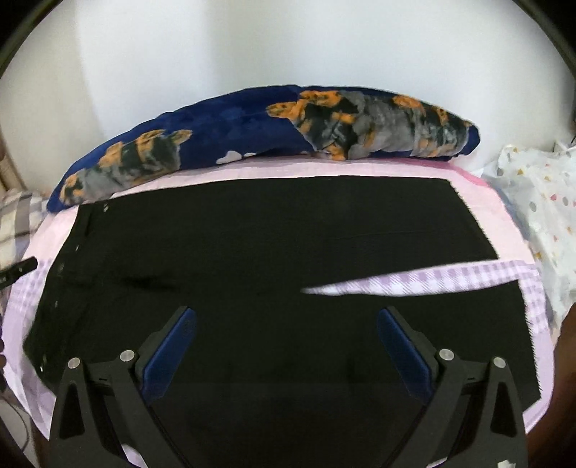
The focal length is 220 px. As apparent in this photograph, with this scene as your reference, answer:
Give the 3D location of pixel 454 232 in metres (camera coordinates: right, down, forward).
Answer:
(0.245, -0.018, 0.260)

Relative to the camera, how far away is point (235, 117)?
0.308 metres

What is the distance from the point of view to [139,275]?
22.6cm

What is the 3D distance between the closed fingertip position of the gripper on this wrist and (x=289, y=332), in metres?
0.077

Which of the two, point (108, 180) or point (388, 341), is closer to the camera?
point (388, 341)

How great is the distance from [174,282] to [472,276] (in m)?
0.365

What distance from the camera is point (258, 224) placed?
27.5 centimetres

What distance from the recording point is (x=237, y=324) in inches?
7.80

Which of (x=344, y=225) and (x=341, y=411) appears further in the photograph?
(x=344, y=225)

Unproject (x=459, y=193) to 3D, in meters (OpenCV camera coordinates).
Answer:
(0.324, -0.096, 0.319)

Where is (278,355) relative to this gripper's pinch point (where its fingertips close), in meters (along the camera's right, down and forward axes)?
(-0.009, 0.061, 0.050)

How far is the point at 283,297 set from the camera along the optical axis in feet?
0.705

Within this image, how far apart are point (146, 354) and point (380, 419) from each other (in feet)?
0.607

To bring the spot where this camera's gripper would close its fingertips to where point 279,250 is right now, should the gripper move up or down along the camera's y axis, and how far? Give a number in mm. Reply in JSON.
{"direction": "up", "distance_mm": 30}

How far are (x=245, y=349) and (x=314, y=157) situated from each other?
32.9 centimetres

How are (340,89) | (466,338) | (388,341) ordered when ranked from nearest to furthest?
(388,341) → (466,338) → (340,89)

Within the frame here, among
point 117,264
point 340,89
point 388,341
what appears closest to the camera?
point 388,341

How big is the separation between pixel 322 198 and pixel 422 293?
0.183 metres

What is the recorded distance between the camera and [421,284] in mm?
216

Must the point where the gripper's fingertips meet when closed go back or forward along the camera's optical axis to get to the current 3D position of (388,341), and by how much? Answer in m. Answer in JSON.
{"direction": "back", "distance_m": 0.038}

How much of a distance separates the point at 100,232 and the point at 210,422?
13.07 inches

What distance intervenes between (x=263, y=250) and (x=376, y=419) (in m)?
0.209

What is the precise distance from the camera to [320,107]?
297 millimetres

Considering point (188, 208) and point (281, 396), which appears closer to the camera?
point (281, 396)

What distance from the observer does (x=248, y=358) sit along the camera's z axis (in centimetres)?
17.8

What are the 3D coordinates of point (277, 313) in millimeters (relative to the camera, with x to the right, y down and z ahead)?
(-9, 65, 205)

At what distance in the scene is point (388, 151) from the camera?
34.7 cm
